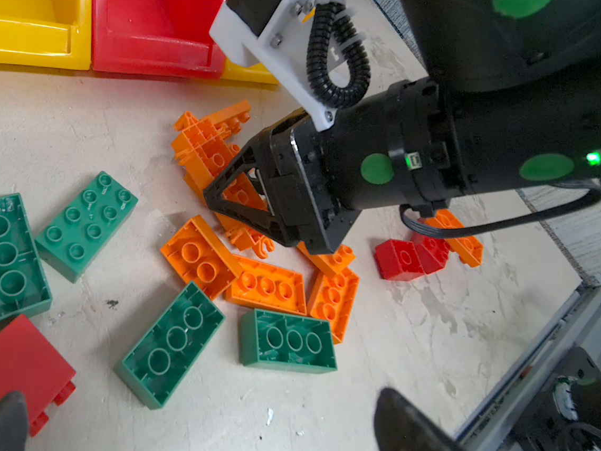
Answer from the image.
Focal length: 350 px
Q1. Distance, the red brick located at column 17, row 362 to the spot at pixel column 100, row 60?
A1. Roughly 20.1 centimetres

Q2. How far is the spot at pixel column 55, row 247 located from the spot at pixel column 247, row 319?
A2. Roughly 13.2 centimetres

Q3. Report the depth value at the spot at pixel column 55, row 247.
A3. Roughly 17.6 centimetres

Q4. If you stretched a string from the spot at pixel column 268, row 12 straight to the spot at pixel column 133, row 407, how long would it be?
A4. Roughly 21.5 centimetres

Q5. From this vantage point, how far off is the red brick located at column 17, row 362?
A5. Roughly 13.7 centimetres

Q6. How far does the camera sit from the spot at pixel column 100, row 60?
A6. Roughly 23.2 centimetres

